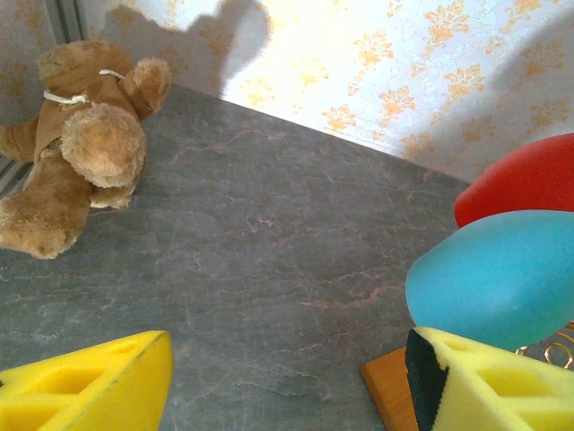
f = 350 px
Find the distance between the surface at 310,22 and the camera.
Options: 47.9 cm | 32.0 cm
47.9 cm

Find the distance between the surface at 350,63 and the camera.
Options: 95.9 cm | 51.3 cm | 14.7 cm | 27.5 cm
51.3 cm

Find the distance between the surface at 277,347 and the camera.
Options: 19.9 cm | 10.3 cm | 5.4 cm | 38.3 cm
38.3 cm

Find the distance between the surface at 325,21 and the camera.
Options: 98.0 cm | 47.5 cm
47.5 cm

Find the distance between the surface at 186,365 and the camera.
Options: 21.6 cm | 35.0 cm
35.0 cm

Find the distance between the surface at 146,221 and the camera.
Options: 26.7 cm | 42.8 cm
42.8 cm

